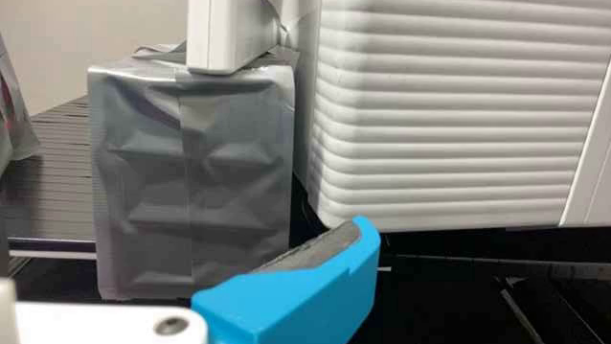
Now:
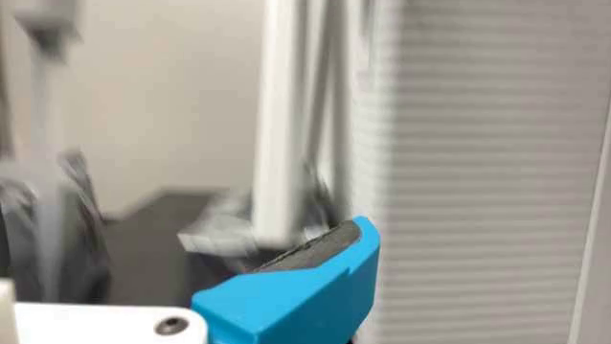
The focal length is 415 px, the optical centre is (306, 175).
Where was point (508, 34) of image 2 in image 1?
out of view
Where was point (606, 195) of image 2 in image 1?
out of view
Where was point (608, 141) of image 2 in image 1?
out of view
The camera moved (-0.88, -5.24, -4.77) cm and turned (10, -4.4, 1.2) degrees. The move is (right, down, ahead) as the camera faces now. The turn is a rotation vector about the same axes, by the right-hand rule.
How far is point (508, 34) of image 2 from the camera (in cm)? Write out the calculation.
In image 1: out of view, so can't triangulate
Estimated depth ≈ 20.1 cm
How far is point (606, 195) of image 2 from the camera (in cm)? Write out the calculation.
In image 1: out of view, so can't triangulate
Estimated depth ≈ 22.4 cm
